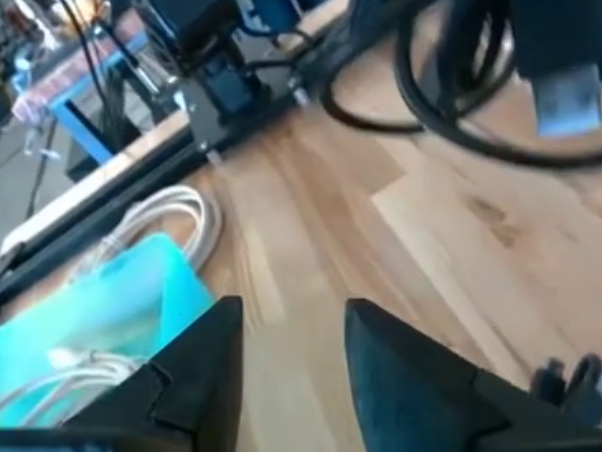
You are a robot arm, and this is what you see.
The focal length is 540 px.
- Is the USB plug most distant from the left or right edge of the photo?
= left
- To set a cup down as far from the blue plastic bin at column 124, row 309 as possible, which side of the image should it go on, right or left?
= right
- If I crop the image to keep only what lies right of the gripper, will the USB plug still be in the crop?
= yes
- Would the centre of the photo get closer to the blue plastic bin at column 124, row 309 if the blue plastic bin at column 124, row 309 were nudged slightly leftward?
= no
